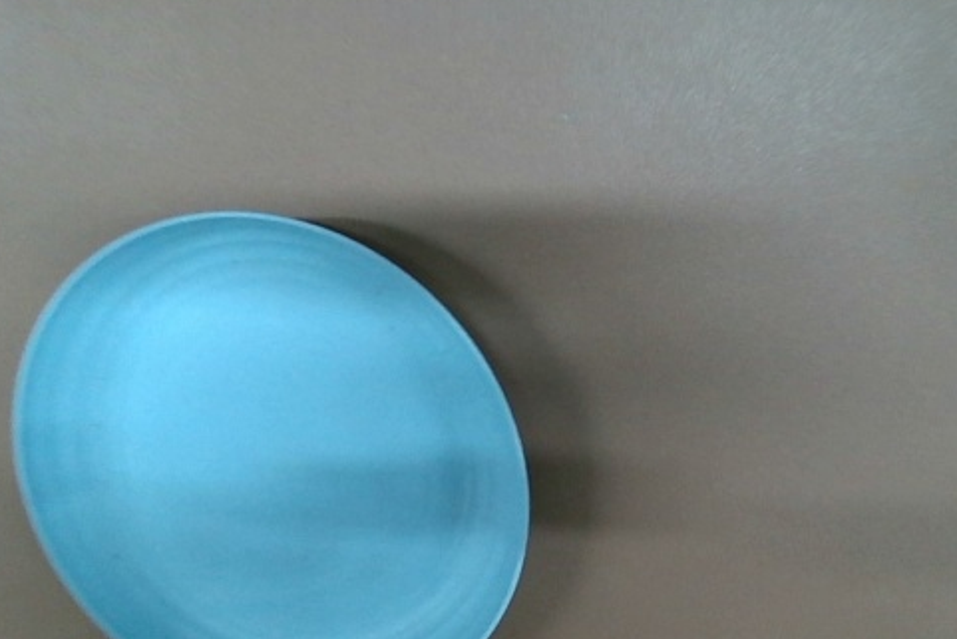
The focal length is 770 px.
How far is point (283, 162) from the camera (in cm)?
27.1
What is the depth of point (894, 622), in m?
0.279
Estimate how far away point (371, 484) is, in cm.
29.6
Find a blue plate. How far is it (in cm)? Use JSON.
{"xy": [265, 462], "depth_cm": 30.2}
